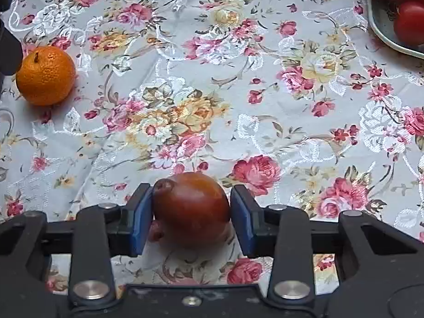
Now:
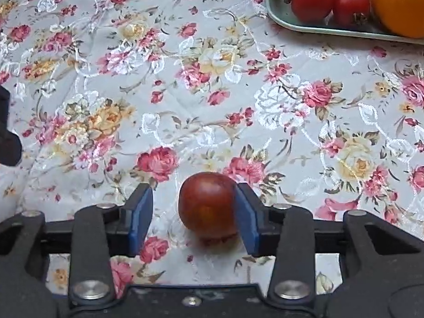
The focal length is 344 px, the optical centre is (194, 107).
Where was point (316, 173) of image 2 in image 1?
[414, 204]
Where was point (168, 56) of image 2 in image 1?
[267, 53]
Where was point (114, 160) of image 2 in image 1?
[205, 164]
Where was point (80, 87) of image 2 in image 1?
[162, 71]
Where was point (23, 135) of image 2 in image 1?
[85, 116]
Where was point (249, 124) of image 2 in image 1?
[354, 143]
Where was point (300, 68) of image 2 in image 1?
[401, 91]
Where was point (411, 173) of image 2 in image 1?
out of view
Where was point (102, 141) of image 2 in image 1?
[188, 138]
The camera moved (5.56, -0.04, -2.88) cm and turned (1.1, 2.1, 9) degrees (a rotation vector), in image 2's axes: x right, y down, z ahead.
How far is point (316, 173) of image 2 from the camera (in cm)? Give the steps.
In image 1: (414, 204)
Lens distortion: too large to triangulate
Depth ≈ 19.7 cm
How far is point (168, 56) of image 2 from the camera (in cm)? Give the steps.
In image 1: (267, 53)
Lens distortion: small
With the camera's turn undone = (267, 53) rotated by (-1.1, -2.1, -9) degrees = (245, 50)
Parallax in x = 245 − 168 = 77 px
Pixels from centre = 245 − 194 = 51 px
Depth = (focal length × move right − pixels from centre × move ahead) ÷ parallax = (344 × 5.56 − 51 × (-2.88)) ÷ 77 = (1912.64 − (-146.88)) ÷ 77 = 2059.52 ÷ 77 = 26.7 cm
